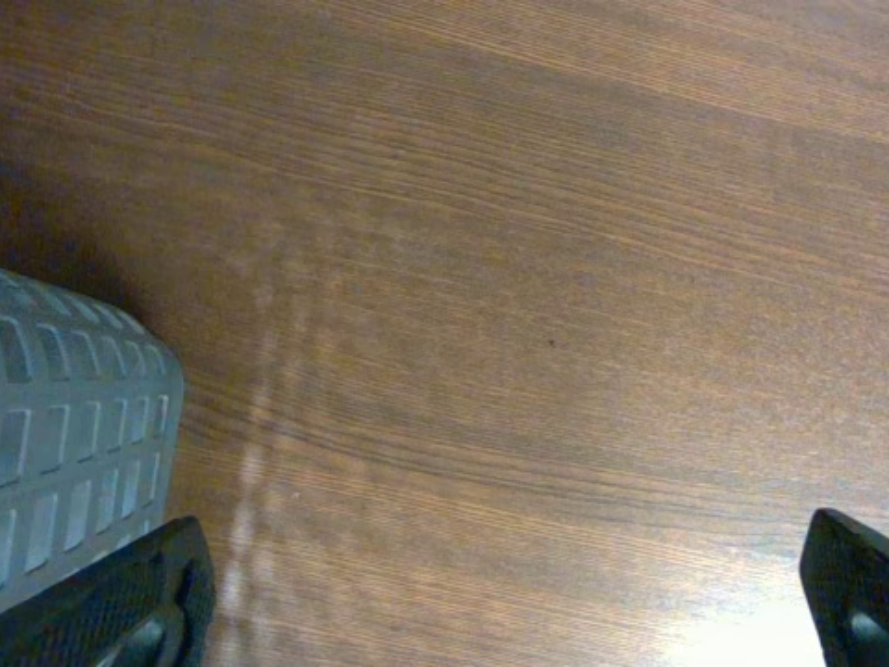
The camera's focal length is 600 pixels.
0.3 m forward along the gripper axis — would that still leave it short of the grey slotted basket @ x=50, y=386? Answer yes or no.
Answer: no
How far should you strafe to line up with the grey slotted basket?
Answer: 0.173 m left
